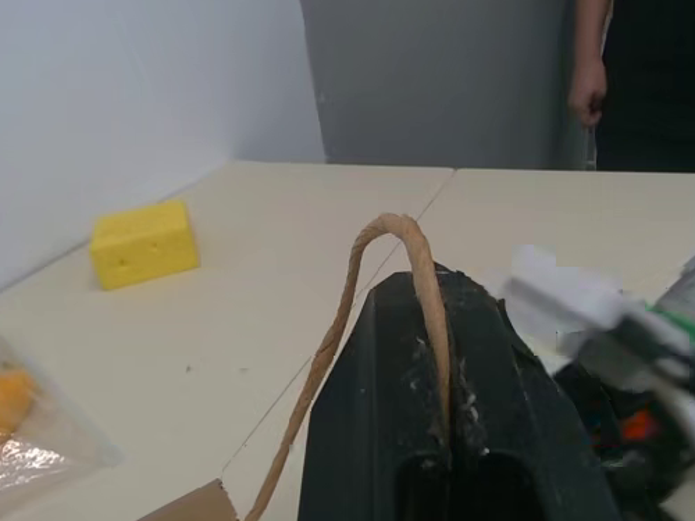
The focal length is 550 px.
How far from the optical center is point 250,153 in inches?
37.05

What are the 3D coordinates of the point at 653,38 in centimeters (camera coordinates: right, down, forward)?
(50.3, -36.6, 85.7)

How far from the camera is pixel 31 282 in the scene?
61.3 centimetres

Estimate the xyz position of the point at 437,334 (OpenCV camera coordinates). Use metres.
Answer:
(0.011, 0.009, 0.067)

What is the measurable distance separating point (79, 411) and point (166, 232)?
20.9cm

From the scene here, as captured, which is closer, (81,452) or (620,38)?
(81,452)

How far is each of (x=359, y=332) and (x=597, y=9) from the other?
1037 mm

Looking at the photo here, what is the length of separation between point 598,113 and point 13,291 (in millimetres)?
944

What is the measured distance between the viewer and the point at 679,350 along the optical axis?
0.559 ft

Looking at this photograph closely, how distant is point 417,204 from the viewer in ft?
2.116

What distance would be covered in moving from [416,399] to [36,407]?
42.2 cm

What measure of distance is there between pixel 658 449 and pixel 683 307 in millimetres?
57

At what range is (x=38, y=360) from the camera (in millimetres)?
471

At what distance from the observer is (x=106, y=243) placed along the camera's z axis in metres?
0.556

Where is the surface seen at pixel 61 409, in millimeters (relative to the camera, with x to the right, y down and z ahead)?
(-207, 108, 410)

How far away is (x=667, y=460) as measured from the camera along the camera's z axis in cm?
18.4

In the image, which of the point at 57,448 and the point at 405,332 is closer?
the point at 405,332

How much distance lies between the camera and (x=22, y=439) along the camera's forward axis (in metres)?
0.368

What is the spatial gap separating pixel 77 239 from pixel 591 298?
665 mm

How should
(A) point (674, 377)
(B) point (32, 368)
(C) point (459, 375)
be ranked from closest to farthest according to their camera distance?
(C) point (459, 375) < (A) point (674, 377) < (B) point (32, 368)

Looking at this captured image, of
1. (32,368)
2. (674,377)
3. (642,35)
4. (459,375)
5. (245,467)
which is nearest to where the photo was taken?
(459,375)

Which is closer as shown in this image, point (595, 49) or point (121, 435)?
point (121, 435)

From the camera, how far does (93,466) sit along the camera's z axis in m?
0.355
